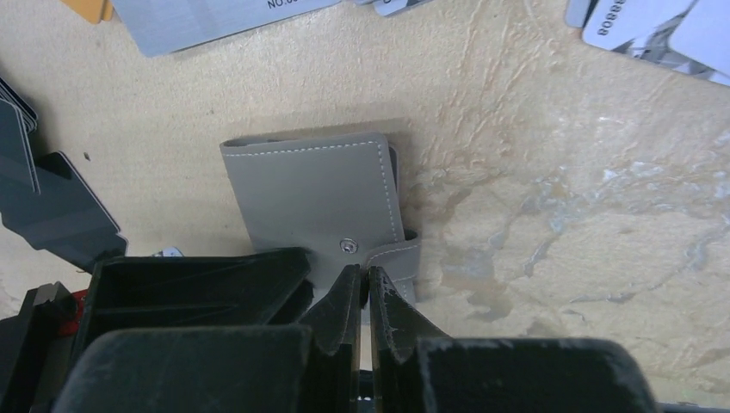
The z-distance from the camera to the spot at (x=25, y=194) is 22.3 cm.
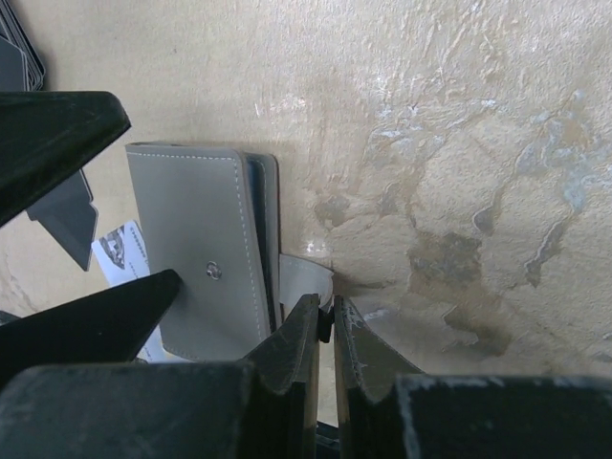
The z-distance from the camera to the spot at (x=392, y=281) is 15.0 cm.
